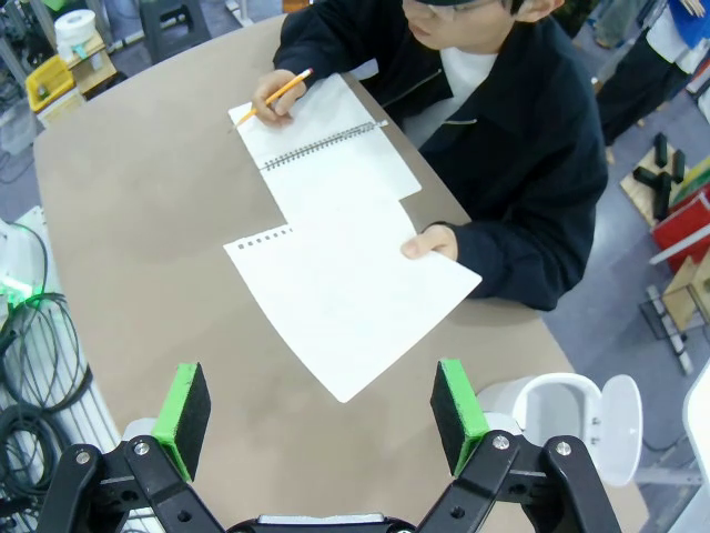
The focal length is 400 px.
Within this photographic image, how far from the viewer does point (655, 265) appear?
5.358ft

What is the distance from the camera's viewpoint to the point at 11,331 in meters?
0.57

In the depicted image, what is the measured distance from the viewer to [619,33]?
204.8 cm

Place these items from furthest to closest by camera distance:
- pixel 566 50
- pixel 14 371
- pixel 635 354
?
1. pixel 635 354
2. pixel 14 371
3. pixel 566 50

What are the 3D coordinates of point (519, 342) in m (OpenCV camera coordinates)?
(0.235, 0.096, 0.539)

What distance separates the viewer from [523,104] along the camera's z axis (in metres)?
0.48

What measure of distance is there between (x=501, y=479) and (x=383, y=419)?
0.43m

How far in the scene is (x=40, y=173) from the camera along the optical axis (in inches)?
21.78

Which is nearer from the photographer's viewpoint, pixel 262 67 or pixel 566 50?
pixel 566 50

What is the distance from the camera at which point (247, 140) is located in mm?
605

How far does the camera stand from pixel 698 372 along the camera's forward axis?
1461 millimetres

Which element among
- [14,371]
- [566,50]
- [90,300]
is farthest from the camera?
[14,371]

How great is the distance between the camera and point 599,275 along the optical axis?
5.179 ft

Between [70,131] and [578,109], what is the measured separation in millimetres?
827

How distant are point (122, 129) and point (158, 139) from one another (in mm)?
84

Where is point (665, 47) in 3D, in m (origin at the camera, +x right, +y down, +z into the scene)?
(1.178, -0.866, 1.016)

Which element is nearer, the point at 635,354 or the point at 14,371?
the point at 14,371

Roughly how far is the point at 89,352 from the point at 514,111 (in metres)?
0.68

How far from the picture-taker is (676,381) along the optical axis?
1.44 metres

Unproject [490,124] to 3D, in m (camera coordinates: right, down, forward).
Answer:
(0.195, -0.216, 0.532)

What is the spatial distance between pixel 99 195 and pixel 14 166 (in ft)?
5.43

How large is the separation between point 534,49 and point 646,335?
1.65 m

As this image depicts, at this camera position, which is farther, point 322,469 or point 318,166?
point 318,166
